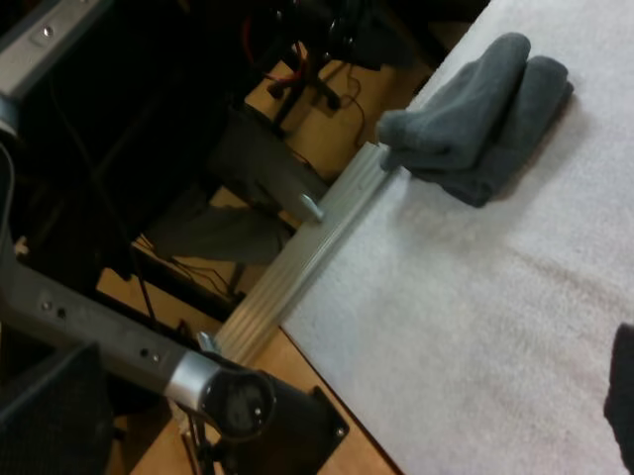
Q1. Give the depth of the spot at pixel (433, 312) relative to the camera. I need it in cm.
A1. Looks like 59.8 centimetres.

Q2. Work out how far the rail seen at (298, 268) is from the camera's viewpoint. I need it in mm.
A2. I'd say 796 millimetres.

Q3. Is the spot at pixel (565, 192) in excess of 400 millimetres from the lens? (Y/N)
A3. Y

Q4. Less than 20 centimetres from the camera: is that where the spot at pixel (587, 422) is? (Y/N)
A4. N

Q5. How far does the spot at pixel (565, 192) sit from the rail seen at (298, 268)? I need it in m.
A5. Around 0.355 metres.

